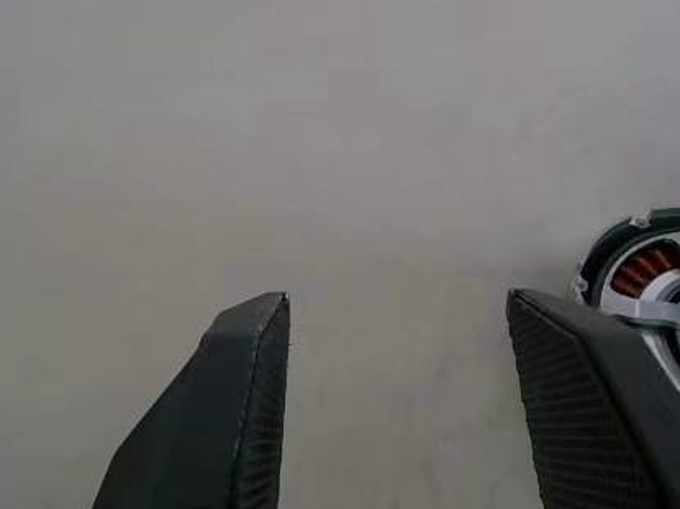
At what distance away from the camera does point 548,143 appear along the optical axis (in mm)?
266

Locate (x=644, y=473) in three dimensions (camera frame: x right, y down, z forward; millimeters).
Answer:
(28, 20, 60)

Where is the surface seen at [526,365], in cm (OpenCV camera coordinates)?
(2.8, 1.7, 9.8)

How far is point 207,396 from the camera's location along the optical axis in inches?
2.76

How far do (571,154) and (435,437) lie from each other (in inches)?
5.70

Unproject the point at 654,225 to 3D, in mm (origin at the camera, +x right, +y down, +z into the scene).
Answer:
(101, -9, 210)

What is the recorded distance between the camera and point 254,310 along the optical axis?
0.09 m

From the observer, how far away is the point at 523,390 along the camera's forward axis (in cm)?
9.9

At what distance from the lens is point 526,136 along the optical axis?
269 millimetres

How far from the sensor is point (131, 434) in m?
0.07

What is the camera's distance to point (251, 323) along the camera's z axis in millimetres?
84

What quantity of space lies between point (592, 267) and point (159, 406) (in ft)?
0.55

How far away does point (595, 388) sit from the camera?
0.07 meters

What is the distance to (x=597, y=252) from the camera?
0.680ft
